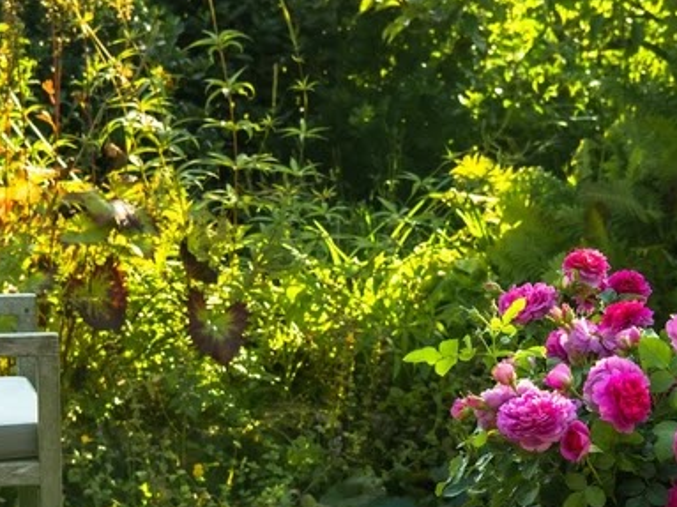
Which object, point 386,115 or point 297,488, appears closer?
point 297,488

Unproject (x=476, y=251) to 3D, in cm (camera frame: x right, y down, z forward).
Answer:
(44, -1, 638)

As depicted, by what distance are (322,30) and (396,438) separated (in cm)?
298

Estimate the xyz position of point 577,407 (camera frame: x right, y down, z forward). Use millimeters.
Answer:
(325, 209, 2696)

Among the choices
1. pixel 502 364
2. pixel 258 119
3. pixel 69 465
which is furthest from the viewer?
pixel 258 119

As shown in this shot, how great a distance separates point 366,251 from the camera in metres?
6.76

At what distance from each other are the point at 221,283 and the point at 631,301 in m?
2.97

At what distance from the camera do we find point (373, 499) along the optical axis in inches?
216

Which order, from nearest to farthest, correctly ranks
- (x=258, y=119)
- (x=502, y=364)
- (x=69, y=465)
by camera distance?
(x=502, y=364)
(x=69, y=465)
(x=258, y=119)

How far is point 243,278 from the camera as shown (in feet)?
19.2

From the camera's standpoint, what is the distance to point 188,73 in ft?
25.8

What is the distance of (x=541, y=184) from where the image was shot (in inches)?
248

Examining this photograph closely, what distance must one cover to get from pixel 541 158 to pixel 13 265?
3379 millimetres

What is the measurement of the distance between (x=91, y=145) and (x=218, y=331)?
757mm

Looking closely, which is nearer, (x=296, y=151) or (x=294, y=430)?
(x=294, y=430)

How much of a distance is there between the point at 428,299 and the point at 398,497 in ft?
2.52

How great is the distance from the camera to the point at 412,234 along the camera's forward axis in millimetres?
7762

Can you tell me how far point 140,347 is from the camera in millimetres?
5739

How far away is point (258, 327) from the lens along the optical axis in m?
5.88

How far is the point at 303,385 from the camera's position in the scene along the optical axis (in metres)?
5.96

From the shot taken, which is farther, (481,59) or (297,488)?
(481,59)

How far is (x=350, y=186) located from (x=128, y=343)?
3079mm

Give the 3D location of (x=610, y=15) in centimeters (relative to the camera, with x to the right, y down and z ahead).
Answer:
(98, -86, 722)
